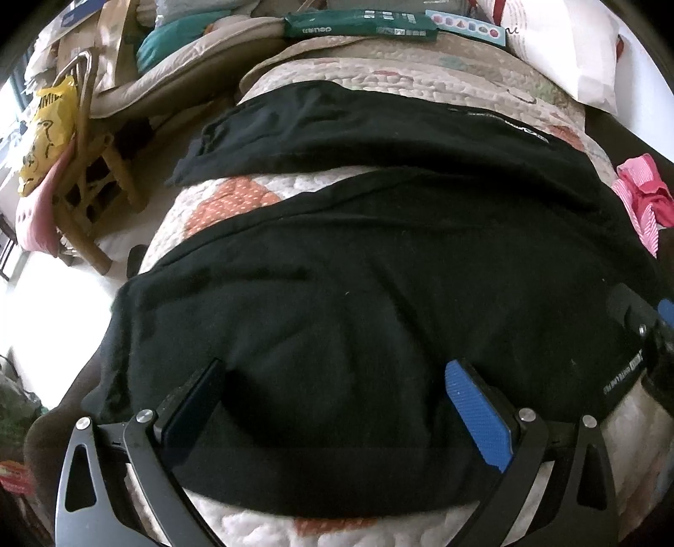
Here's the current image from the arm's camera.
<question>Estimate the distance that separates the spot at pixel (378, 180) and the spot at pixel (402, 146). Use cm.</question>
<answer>Roughly 3.5 cm.</answer>
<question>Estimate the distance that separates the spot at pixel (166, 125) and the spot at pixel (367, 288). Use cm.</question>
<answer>Roughly 150.4 cm.</answer>
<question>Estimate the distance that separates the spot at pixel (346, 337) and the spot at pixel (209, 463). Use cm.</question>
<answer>Roughly 8.7 cm.</answer>
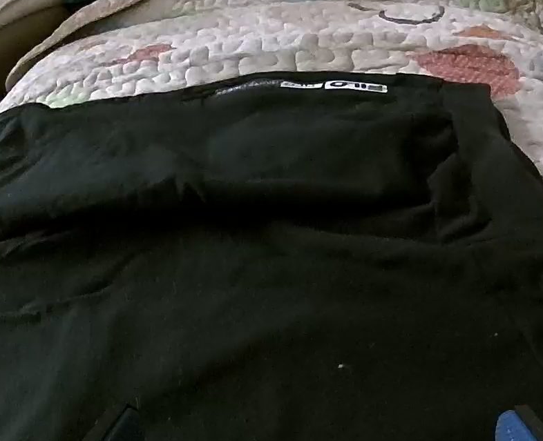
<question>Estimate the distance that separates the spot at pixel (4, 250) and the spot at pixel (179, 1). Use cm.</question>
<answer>Roughly 46.7 cm.</answer>
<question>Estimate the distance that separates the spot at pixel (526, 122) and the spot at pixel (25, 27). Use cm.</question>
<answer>Roughly 65.2 cm.</answer>
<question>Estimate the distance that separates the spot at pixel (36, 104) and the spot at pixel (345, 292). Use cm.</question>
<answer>Roughly 31.7 cm.</answer>
